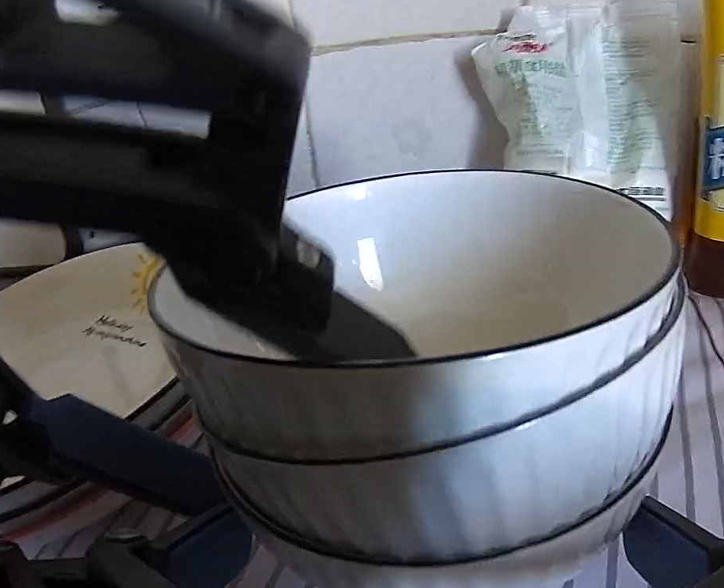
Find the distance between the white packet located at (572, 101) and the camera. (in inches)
11.2
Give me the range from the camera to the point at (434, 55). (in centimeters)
33.6
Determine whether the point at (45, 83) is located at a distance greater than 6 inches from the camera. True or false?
False
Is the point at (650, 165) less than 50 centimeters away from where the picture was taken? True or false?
True
